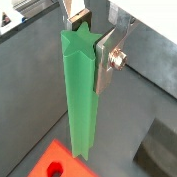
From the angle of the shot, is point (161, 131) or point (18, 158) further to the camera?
point (161, 131)

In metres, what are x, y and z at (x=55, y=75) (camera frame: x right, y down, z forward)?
(-0.095, -0.028, 0.449)

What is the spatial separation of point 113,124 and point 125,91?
0.112 m

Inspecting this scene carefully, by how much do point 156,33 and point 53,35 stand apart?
0.336m

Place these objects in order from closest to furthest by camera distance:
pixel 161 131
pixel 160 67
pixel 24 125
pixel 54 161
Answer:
pixel 54 161
pixel 24 125
pixel 161 131
pixel 160 67

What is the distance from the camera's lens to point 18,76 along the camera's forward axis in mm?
389

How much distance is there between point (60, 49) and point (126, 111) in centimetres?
24.4

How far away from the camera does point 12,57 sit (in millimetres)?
384

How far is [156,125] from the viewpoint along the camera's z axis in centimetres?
43.1

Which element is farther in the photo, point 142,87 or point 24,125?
point 142,87

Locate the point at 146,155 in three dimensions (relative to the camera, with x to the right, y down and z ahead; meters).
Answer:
(0.133, 0.115, 0.358)

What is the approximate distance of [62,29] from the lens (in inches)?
18.52

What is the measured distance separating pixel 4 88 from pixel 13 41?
92 mm

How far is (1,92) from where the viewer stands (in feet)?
1.192

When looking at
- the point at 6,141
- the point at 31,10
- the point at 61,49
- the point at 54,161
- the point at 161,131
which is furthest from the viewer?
the point at 31,10

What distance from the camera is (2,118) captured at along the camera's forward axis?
0.361 m

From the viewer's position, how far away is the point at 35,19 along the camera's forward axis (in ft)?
1.402

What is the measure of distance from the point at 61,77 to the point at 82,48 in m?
0.343

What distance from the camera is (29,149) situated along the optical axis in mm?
396

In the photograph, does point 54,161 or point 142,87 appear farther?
point 142,87

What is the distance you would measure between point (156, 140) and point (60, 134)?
0.867 ft

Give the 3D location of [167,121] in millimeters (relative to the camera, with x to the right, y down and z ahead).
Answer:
(235, 74, 474)

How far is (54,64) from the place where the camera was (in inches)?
17.69
